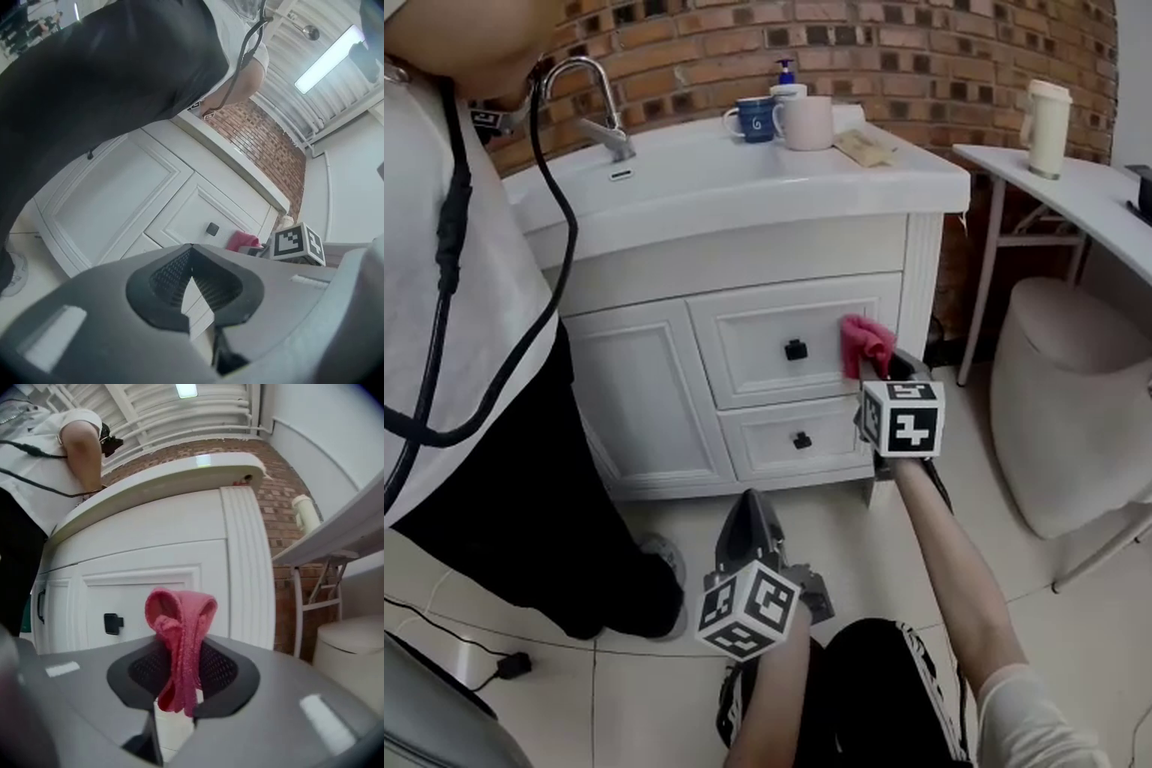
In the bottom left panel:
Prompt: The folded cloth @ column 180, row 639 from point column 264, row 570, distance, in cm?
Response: 11.2 centimeters.

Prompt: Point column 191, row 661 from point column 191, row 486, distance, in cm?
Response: 21.8 centimeters.

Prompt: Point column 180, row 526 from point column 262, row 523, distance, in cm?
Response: 10.7 centimeters.

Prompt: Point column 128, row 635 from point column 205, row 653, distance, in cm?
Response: 11.3 centimeters.

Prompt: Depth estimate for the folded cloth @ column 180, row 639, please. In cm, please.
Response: 8.2 centimeters.

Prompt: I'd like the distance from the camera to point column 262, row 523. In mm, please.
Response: 125 millimeters.

